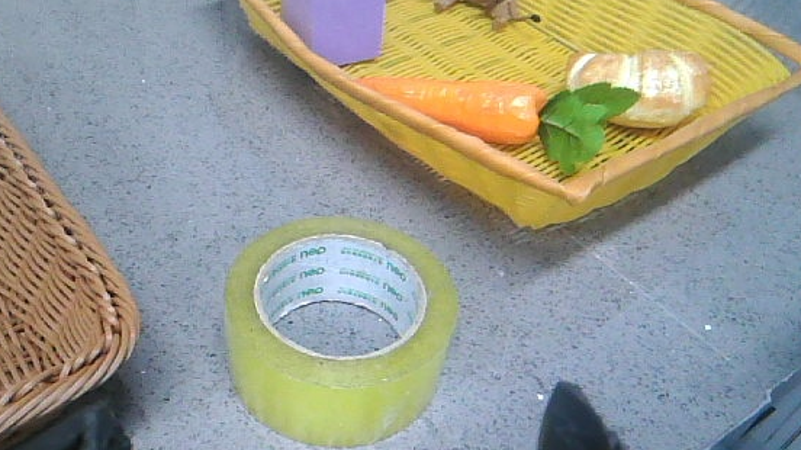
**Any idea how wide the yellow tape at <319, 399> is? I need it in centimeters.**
10.2 centimeters

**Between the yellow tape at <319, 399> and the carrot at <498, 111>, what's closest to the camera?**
The yellow tape

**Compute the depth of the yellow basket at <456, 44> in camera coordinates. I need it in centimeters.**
59.9 centimeters

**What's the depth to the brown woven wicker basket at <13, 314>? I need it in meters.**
0.350 meters

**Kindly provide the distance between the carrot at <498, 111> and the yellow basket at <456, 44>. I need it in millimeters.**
164 millimeters

